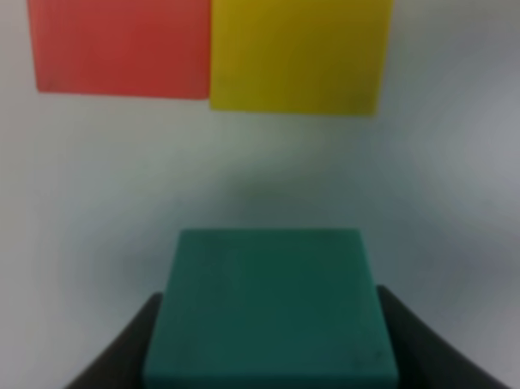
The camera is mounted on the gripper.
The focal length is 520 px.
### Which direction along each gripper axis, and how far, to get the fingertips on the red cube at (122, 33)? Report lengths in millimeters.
left by 31mm, up by 59mm, forward by 28mm

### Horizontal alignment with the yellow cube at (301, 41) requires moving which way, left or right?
right

